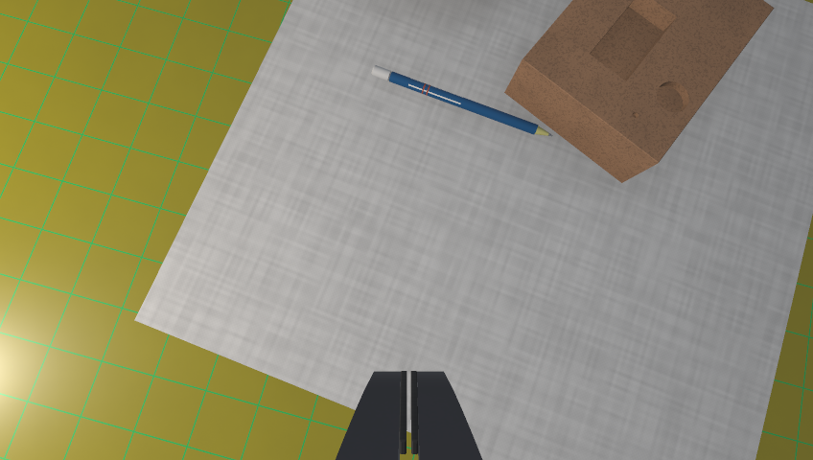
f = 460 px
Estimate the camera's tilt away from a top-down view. 10°
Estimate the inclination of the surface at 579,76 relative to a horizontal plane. 0°
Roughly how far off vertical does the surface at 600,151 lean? 0°
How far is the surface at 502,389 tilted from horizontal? 0°
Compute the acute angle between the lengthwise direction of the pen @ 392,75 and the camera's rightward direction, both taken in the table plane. 20°
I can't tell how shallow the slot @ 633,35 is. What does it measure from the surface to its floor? 1.7 cm
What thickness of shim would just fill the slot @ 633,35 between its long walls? 3.1 cm
